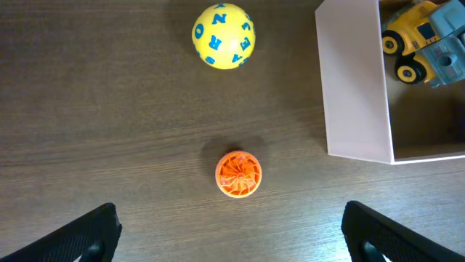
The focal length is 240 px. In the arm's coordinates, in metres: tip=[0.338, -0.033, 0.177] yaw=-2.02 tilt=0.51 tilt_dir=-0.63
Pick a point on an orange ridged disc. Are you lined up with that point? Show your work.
Orange ridged disc: at (237, 174)
Where the gripper would land: (216, 169)
Error right in the image: about 0.022 m
Error up in the image: about -0.005 m
Image right, in the arm's axes = (cos(yaw), sin(yaw)) = (cos(-2.02), sin(-2.02)) = (-0.434, -0.901)
Image up, in the arm's axes = (-sin(yaw), cos(yaw)) = (0.901, -0.434)
Move = error right * image right + error up * image up = 0.022 * (-0.434, -0.901) + (-0.005) * (0.901, -0.434) = (-0.014, -0.018) m
New position = tip + move = (0.338, -0.033) + (-0.014, -0.018) = (0.324, -0.051) m
Length of the move = sqrt((-0.014)^2 + (-0.018)^2) = 0.023 m
Lined up (within 0.02 m)? 0.023 >= 0.02, so no
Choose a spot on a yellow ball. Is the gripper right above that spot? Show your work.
Yellow ball: at (223, 30)
Where the gripper would land: (216, 169)
Error right in the image: about 0.002 m
Error up in the image: about 0.136 m
Image right, in the arm's axes = (cos(yaw), sin(yaw)) = (cos(-2.02), sin(-2.02)) = (-0.434, -0.901)
Image up, in the arm's axes = (-sin(yaw), cos(yaw)) = (0.901, -0.434)
Move = error right * image right + error up * image up = 0.002 * (-0.434, -0.901) + 0.136 * (0.901, -0.434) = (0.122, -0.061) m
New position = tip + move = (0.338, -0.033) + (0.122, -0.061) = (0.460, -0.094) m
Length of the move = sqrt(0.122^2 + (-0.061)^2) = 0.136 m
Lined up (within 0.02 m)? 0.136 >= 0.02, so no
